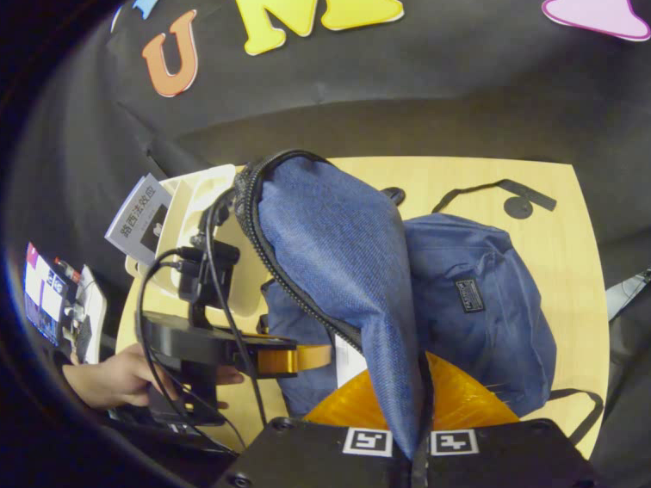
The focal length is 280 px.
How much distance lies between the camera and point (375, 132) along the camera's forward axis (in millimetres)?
559

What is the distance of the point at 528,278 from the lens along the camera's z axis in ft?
1.01

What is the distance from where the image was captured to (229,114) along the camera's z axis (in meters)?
0.64

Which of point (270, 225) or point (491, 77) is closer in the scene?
point (270, 225)

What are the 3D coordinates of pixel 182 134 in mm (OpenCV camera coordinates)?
(-480, -380, 754)

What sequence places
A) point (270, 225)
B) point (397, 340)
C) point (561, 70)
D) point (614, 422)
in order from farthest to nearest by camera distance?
point (614, 422), point (561, 70), point (270, 225), point (397, 340)

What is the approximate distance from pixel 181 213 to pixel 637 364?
54.44 inches

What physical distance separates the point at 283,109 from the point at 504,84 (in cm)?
45.5

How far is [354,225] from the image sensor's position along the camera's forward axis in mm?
119

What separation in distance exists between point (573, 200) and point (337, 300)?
55.2 centimetres

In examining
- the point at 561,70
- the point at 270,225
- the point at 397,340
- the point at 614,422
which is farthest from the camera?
the point at 614,422

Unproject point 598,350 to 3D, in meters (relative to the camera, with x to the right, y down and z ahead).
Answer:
(0.384, 0.181, 0.239)

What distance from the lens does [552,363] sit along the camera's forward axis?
240 millimetres

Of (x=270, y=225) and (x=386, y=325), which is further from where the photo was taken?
(x=270, y=225)

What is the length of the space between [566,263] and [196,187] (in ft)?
2.25

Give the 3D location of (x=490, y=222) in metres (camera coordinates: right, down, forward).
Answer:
(0.284, -0.047, 0.434)

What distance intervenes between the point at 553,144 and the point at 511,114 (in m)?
0.12

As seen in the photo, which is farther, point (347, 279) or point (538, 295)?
point (538, 295)

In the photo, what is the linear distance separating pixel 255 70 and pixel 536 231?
2.203 ft

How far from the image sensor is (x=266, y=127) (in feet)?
2.14

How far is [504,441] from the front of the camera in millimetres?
50

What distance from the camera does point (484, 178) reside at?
0.49 m

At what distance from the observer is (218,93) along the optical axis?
57.8 cm
